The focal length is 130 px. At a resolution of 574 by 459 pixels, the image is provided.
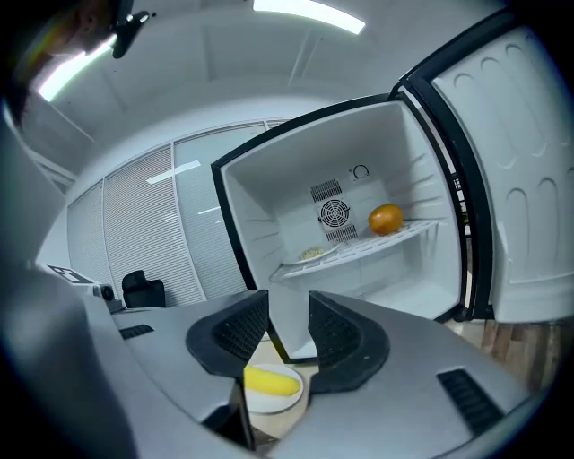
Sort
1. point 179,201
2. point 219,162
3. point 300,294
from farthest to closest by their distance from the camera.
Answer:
point 179,201, point 300,294, point 219,162

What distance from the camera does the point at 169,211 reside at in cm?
103.5

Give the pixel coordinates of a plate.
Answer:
[269, 405]

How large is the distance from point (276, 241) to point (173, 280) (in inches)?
49.46

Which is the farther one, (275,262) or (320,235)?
(320,235)

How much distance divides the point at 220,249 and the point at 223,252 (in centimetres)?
4.0

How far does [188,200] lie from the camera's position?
109.6 cm

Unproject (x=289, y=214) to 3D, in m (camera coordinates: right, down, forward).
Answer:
(0.002, -0.039, 0.414)

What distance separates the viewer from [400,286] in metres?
0.288

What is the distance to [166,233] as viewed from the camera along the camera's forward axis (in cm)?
100.3

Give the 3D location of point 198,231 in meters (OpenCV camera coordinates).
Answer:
(-0.805, 0.039, 1.084)

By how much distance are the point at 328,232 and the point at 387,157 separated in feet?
0.836

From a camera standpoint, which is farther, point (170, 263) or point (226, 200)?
point (170, 263)

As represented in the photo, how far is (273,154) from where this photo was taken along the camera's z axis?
0.774ft

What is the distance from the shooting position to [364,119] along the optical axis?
0.188 meters

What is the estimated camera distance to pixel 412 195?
0.235m

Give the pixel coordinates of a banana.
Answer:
(271, 383)

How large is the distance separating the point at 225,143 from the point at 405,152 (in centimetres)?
158.5

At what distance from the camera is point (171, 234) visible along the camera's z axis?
1.016 meters
